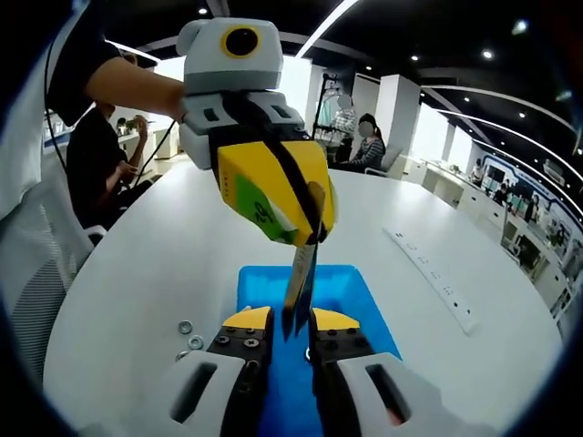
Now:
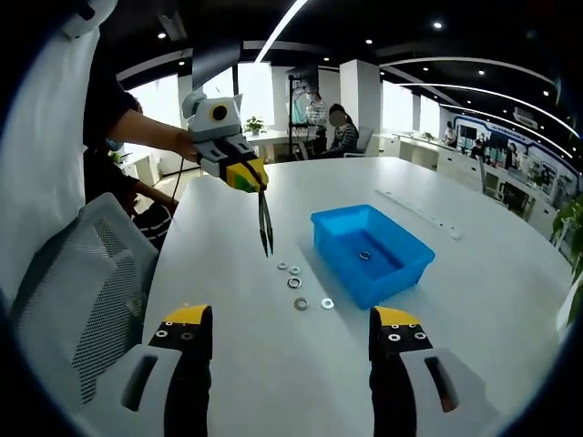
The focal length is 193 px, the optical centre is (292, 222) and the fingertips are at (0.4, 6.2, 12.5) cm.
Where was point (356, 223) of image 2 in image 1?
[327, 292]
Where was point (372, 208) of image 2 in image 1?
[355, 274]
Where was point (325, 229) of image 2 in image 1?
[245, 295]
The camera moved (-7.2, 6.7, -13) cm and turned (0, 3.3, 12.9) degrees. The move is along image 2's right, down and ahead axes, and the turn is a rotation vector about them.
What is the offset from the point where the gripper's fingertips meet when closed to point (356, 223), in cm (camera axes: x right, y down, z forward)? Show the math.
Same point in image 1: (327, 292)
Lens distortion: small
Without the rotation = (327, 292) rotated by (0, -3.3, -12.9) degrees = (330, 283)
Shift in y = 283 − 223 = 60 px
Pixels from centre = 283 − 222 = 61 px
Depth = (focal length × move down − pixels from centre × move ahead) ÷ shift = (193 × 6.7 − 61 × (-13)) ÷ 60 = (1293.1 − (-793)) ÷ 60 = 2086.1 ÷ 60 = 34.8 cm
Right of the camera ≈ 11.9 cm
Down from the camera ≈ 0.2 cm
Offset = (right, down, depth) − fingertips = (11.9, 0.2, 34.8) − (0.4, 6.2, 12.5) = (11.5, -6.0, 22.3) cm
Between the fingers? no
